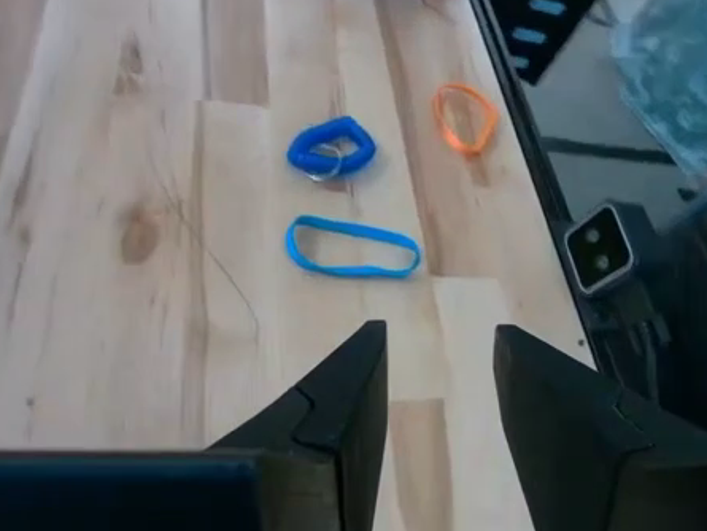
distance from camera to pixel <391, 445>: 24.4 cm
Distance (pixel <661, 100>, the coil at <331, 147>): 216.2 cm
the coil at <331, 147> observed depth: 32.4 cm
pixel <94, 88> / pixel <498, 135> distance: 26.5 cm
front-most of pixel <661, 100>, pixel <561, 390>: Pixel <561, 390>
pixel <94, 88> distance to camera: 30.5 cm
